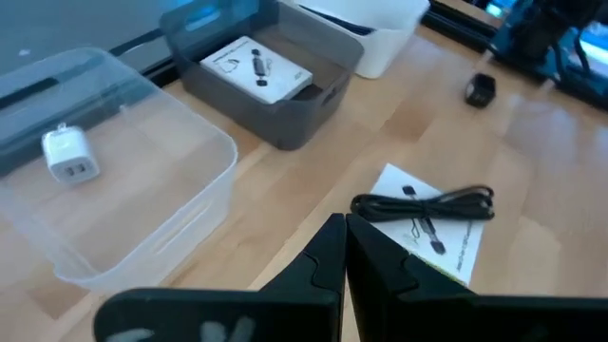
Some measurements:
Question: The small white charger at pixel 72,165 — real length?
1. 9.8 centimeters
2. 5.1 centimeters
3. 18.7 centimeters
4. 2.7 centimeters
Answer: 2.

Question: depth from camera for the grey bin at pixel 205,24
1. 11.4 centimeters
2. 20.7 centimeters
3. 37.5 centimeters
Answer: 3.

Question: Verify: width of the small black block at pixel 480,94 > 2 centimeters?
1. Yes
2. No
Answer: 1.

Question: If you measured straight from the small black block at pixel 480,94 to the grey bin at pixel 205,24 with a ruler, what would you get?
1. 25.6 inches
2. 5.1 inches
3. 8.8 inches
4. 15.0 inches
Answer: 4.

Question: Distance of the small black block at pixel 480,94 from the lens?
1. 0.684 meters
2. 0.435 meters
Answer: 2.

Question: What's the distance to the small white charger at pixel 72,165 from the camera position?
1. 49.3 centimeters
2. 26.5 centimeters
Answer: 2.

